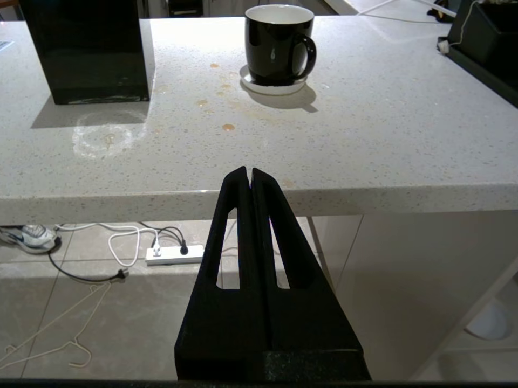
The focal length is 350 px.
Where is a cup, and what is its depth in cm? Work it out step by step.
Pixel: (279, 44)
Opposite edges: (245, 45), (315, 45)
Apparent span = 315 - 245 = 70 px
True span ≈ 9.8 cm
Depth = focal length × true span / apparent span = 350 × 9.8 / 70 = 49.0 cm
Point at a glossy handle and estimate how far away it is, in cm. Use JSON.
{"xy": [303, 39], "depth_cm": 45.3}
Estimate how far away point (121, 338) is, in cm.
115.2
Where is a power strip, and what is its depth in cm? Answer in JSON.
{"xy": [171, 256], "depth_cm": 135.8}
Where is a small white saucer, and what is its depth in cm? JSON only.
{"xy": [272, 90], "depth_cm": 50.3}
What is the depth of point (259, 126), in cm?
44.6
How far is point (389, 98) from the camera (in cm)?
49.7
